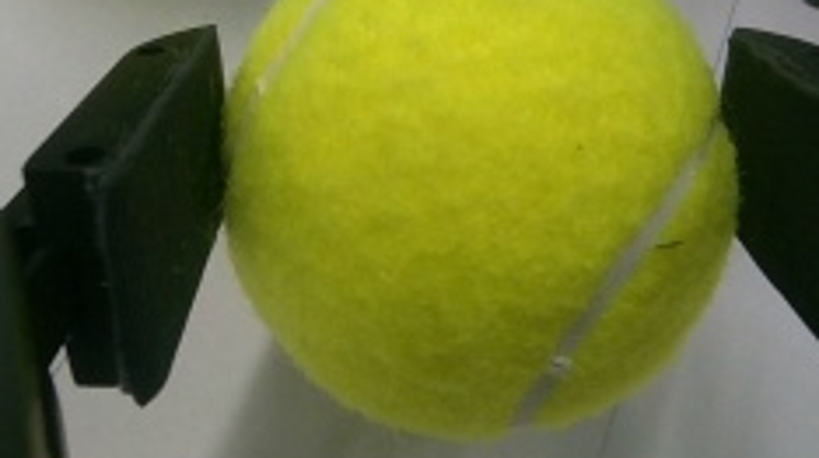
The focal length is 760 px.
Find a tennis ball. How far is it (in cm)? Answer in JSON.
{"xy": [481, 187], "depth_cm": 8.5}
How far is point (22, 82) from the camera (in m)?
0.16
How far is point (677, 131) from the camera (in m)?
0.09
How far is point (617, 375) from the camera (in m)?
0.09
